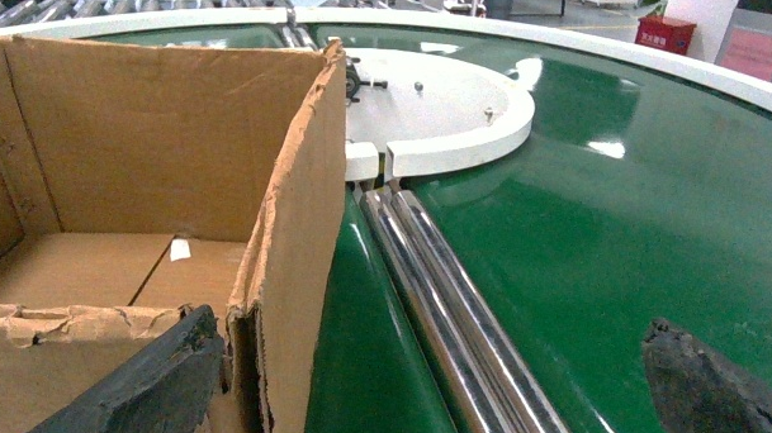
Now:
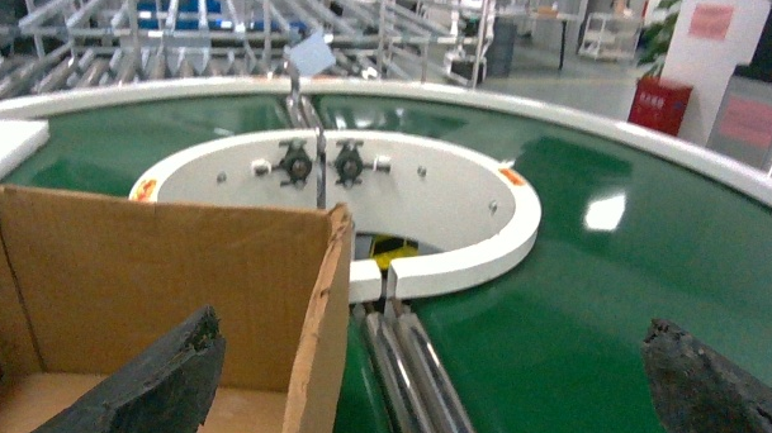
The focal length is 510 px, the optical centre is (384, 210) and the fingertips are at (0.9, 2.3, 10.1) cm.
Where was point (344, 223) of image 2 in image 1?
[337, 54]
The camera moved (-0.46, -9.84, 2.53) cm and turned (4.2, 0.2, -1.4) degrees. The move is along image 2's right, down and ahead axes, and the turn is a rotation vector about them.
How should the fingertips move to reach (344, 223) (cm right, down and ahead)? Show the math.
Match in image 1: (337, 54)
Lens distortion: small
With the camera's turn undone = (337, 54) rotated by (-4.2, -0.2, 1.4) degrees = (339, 93)
Disparity in y = 93 - 223 = -130 px
Pixels from centre = 93 - 210 = -117 px
Depth = (focal length * move down - pixels from centre * move ahead) / disparity = (510 * (-9.84) - (-117) * 2.53) / (-130) = (-5018.4 - (-296.01)) / (-130) = -4722.39 / (-130) = 36.3 cm
Right of the camera = (x - centre x) * depth / focal length = (344 - 384) * 36.3 / 510 = -2.8 cm
Down from the camera = (y - centre y) * depth / focal length = (223 - 210) * 36.3 / 510 = 0.9 cm
From the fingertips = (right, down, depth) - fingertips = (-2.8, 0.9, 36.3) - (0.9, 2.3, 10.1) = (-3.7, -1.4, 26.2) cm
Between the fingers? no
